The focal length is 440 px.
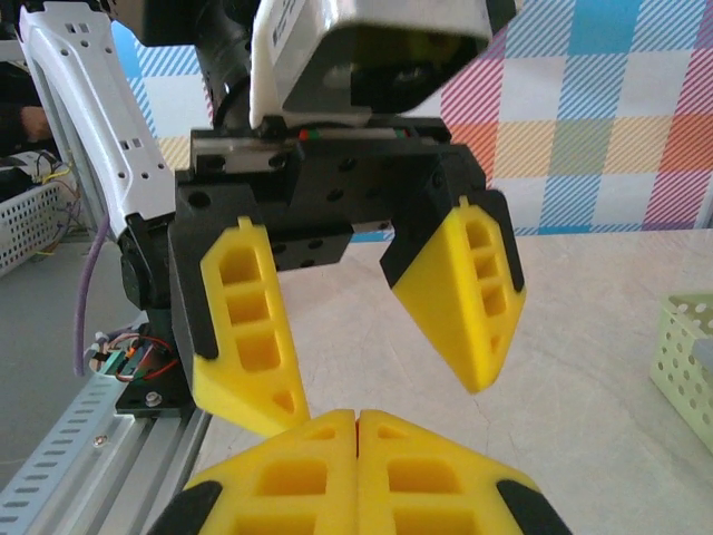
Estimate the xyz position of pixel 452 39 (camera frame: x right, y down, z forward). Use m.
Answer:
(0.024, -0.053, 0.101)

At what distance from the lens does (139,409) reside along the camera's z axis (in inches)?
14.74

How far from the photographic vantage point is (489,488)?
2.39 inches

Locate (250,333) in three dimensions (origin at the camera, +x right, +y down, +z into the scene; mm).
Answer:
(-27, 17, 115)

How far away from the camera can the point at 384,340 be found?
45.9 centimetres

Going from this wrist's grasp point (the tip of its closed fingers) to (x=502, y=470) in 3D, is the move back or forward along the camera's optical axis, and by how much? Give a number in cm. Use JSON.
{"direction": "back", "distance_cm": 2.7}

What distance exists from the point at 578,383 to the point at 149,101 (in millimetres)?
660

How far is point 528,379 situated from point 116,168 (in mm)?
404

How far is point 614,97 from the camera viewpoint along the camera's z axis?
636mm

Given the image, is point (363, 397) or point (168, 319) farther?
point (168, 319)

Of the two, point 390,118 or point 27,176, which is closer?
point 390,118

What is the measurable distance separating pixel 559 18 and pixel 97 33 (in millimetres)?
562

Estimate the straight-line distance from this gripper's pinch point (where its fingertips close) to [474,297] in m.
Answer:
0.07

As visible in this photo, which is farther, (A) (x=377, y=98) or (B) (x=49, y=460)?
(B) (x=49, y=460)

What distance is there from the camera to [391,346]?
44.9 cm

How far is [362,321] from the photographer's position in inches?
19.32

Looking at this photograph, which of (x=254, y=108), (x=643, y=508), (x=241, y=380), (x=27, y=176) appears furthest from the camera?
(x=27, y=176)

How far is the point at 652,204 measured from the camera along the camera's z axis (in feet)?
2.34

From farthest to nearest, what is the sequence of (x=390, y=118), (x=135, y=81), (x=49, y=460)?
(x=135, y=81), (x=49, y=460), (x=390, y=118)

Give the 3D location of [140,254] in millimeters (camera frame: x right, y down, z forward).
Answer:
(-178, -12, 369)

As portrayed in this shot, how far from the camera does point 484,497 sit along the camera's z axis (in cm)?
5.9

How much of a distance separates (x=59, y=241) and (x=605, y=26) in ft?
2.94

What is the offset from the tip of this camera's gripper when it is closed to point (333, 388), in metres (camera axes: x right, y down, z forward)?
(-0.018, 0.074, 0.307)

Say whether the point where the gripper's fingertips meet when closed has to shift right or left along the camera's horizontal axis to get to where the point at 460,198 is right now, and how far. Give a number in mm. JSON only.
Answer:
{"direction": "right", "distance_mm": 37}

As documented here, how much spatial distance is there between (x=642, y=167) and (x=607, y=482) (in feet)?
1.85

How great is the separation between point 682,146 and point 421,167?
0.72 meters

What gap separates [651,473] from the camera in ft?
1.01
